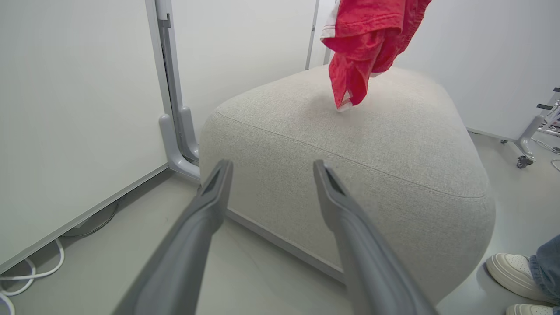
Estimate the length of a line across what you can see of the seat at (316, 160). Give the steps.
True size ≈ 52.9 cm
Endpoints: (200, 132), (495, 205)
Apparent size = √((495 - 200)² + (205 - 132)²) = 304 px
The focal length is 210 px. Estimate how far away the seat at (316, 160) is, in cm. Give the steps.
Distance from the camera = focal length · true size / apparent size = 210 · 52.9 / 304 = 36.5 cm
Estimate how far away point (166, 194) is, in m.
0.680
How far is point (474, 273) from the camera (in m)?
0.517
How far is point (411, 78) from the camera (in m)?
0.781
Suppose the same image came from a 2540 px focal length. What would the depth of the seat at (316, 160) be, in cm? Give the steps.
Distance from the camera = focal length · true size / apparent size = 2540 · 52.9 / 304 = 442.0 cm
